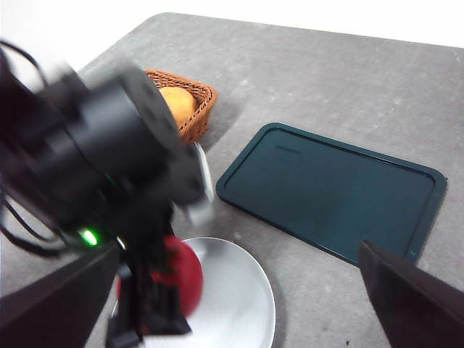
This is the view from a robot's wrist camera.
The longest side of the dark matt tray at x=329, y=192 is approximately 0.266 metres.
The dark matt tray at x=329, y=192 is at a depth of 0.426 metres.
